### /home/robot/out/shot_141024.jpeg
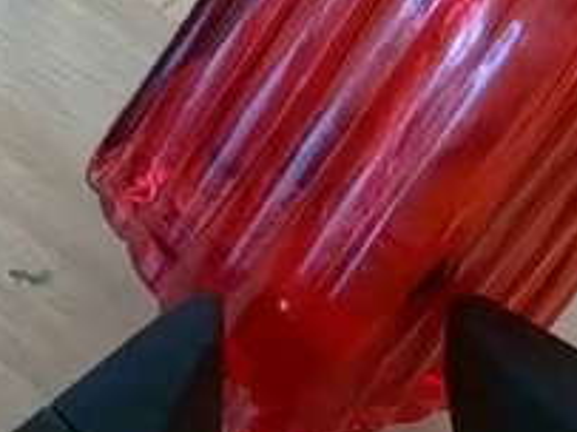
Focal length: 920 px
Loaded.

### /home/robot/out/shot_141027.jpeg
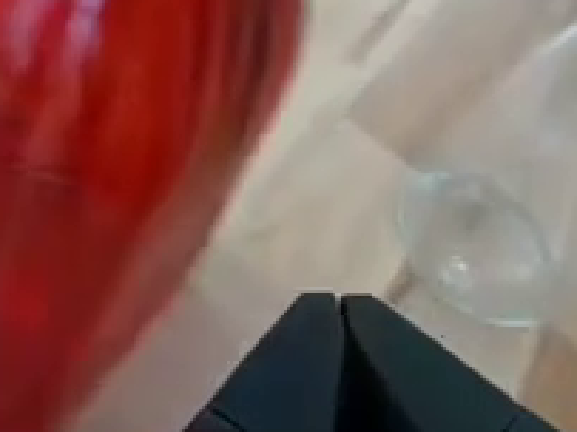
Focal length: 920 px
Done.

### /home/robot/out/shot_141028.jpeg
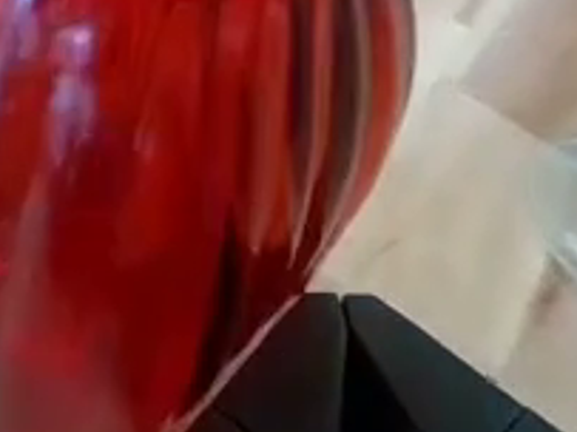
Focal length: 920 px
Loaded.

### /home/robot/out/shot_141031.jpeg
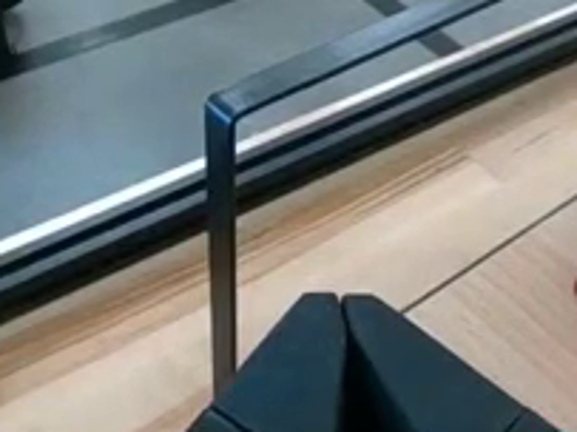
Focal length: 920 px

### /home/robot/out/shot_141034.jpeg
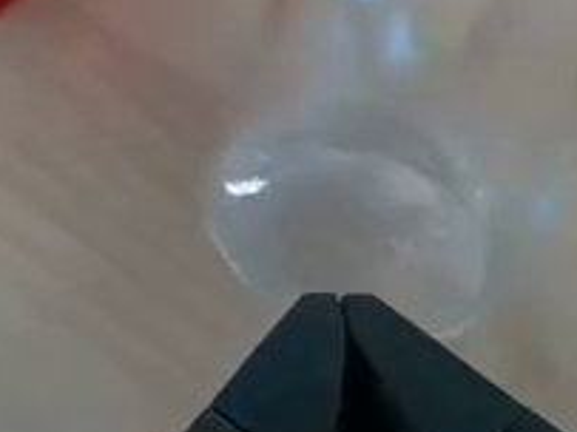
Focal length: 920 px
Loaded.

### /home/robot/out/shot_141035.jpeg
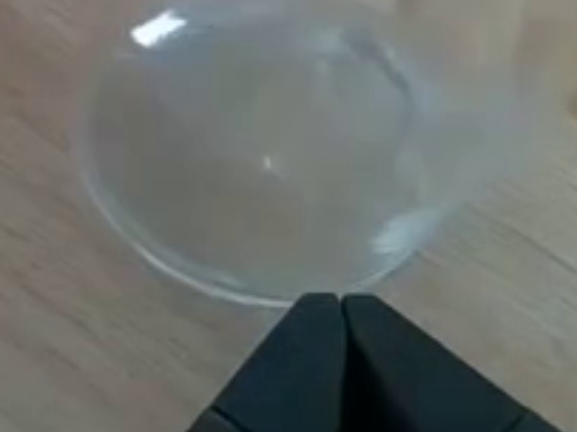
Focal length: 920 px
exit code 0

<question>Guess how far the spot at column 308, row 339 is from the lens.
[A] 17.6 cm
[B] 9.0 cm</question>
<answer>[B] 9.0 cm</answer>
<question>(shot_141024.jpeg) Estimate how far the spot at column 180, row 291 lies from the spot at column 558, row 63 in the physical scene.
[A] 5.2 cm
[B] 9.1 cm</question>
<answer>[A] 5.2 cm</answer>
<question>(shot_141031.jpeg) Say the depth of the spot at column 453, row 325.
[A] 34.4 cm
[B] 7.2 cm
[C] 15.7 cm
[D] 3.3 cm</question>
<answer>[A] 34.4 cm</answer>
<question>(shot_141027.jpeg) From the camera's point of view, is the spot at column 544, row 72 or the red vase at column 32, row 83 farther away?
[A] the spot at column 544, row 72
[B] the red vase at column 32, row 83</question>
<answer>[A] the spot at column 544, row 72</answer>
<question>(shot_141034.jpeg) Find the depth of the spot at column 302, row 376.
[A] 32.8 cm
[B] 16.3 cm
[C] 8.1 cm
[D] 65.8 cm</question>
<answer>[C] 8.1 cm</answer>
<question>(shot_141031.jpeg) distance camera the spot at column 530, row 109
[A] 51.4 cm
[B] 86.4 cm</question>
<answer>[A] 51.4 cm</answer>
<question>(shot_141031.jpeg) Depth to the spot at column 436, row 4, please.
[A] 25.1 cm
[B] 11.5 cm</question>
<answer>[A] 25.1 cm</answer>
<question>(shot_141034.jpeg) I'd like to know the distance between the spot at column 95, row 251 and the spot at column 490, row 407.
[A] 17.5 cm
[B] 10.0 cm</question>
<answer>[B] 10.0 cm</answer>
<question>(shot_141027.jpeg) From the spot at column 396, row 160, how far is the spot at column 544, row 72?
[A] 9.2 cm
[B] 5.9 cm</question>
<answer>[B] 5.9 cm</answer>
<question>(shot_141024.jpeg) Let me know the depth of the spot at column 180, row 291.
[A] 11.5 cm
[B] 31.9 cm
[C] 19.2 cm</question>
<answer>[A] 11.5 cm</answer>
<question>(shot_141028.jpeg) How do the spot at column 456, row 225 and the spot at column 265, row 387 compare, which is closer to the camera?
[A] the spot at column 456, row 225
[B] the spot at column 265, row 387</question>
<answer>[B] the spot at column 265, row 387</answer>
